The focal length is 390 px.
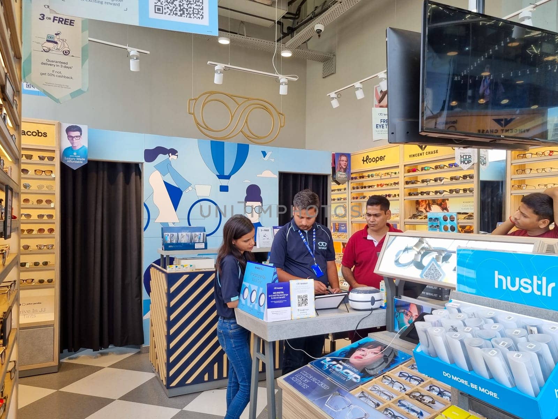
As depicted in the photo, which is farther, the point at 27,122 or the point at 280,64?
the point at 280,64

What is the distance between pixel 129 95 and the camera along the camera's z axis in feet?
22.9

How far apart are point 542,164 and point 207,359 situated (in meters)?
3.85

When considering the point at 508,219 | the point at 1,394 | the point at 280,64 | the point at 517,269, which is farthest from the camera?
the point at 280,64

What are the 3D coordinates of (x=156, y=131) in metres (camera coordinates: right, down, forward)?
(-2.24, -1.43, 7.23)

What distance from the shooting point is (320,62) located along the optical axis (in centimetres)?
859

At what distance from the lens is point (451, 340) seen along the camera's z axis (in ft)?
3.32

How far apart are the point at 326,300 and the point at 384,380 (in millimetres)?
636

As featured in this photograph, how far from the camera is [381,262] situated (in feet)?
6.94

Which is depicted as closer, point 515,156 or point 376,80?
point 515,156

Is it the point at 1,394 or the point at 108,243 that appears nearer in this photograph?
the point at 1,394

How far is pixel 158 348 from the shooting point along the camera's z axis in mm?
3922

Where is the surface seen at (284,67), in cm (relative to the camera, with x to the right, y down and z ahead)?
(12, -315, 877)

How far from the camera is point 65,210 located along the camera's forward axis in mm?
4871

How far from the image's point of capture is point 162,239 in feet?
15.1

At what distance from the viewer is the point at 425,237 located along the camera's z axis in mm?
1960

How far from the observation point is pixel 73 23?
2.64 m

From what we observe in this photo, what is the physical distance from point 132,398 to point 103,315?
1.71 meters

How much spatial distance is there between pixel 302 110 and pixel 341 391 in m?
7.96

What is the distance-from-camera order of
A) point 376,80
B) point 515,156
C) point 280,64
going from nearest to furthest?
point 515,156
point 376,80
point 280,64

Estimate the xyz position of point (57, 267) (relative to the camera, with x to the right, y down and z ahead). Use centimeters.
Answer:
(-247, 65, 440)

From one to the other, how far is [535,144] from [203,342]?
3.10 meters

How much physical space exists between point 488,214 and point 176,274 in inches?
128
